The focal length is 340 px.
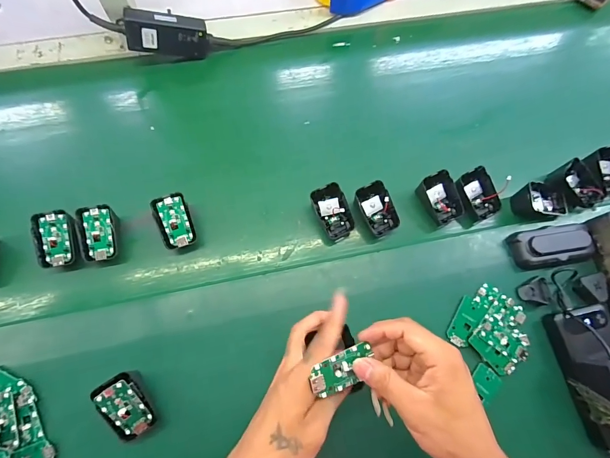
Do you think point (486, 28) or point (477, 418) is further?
point (486, 28)

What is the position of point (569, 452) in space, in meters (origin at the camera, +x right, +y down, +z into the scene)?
(0.325, 0.275, 0.413)

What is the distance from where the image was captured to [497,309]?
0.429 meters

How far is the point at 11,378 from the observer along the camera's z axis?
38.1 cm

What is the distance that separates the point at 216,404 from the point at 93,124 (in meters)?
0.468

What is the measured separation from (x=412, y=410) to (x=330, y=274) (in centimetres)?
20.0

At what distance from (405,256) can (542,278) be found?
18.1 cm

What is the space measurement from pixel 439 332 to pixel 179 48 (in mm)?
562

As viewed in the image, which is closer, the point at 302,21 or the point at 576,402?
the point at 576,402

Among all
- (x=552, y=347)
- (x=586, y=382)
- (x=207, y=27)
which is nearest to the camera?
(x=586, y=382)

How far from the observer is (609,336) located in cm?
41.0

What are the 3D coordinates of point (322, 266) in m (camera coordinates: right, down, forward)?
(0.023, 0.049, 0.440)

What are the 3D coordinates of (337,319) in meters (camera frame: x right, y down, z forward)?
(0.029, 0.080, 0.296)

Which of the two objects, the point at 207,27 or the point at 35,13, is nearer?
the point at 207,27

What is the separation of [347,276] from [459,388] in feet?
0.652

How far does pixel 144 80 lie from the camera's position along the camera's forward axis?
0.579m

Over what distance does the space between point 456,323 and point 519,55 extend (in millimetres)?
494

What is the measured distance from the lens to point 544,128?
2.145ft

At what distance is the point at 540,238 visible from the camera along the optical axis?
0.441 m

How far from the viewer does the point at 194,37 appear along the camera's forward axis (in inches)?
20.43

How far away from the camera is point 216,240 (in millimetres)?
458

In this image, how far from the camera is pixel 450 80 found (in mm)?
552

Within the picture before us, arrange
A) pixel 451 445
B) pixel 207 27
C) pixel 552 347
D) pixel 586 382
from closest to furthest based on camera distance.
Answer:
pixel 451 445
pixel 586 382
pixel 552 347
pixel 207 27
